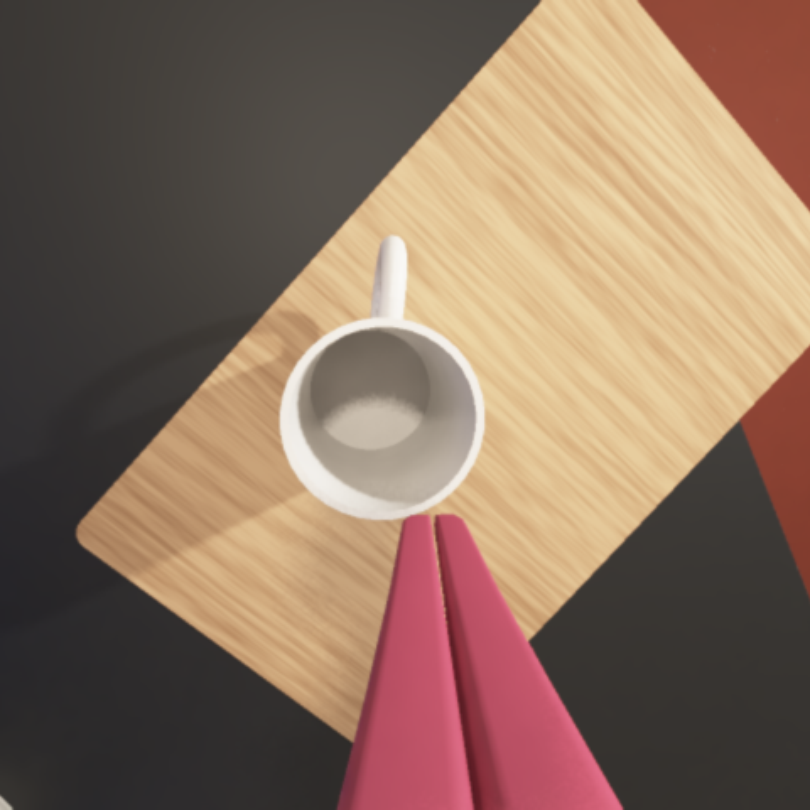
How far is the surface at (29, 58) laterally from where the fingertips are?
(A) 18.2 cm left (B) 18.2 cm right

(A) 18.2 cm left

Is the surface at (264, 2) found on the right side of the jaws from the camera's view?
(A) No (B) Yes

(A) No

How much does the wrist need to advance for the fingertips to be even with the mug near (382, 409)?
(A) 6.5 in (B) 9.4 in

(A) 6.5 in

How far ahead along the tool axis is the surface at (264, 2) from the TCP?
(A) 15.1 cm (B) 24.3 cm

(B) 24.3 cm

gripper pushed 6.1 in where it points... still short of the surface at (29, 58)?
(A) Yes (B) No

(A) Yes

